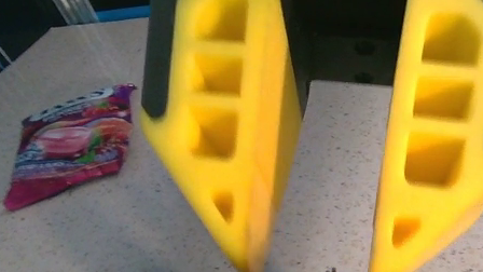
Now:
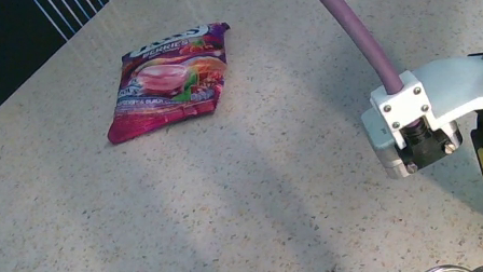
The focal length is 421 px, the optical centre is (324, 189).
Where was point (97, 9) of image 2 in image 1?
out of view
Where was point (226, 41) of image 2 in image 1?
[132, 102]
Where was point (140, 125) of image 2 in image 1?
[40, 190]
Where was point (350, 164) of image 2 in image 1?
hidden
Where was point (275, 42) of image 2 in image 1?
hidden
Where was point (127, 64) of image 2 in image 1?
[26, 128]
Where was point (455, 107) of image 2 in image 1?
moved
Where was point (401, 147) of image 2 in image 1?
moved
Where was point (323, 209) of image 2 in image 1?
[227, 260]
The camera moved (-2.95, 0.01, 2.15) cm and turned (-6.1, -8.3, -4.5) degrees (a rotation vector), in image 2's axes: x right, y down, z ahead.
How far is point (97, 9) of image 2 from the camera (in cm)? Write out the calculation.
In image 1: out of view, so can't triangulate
Estimated depth ≈ 65.0 cm
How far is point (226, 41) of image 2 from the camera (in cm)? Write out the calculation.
In image 1: (132, 102)
Lens distortion: small
With the camera's turn undone = (132, 102) rotated by (6.1, 8.3, 4.5) degrees = (206, 48)
Disparity in x = 206 - 226 = -20 px
Pixels from centre = 206 - 324 = -118 px
Depth = (focal length × move right - pixels from centre × move ahead) / disparity = (421 × (-2.95) - (-118) × 2.15) / (-20) = (-1241.95 - (-253.7)) / (-20) = -988.25 / (-20) = 49.4 cm
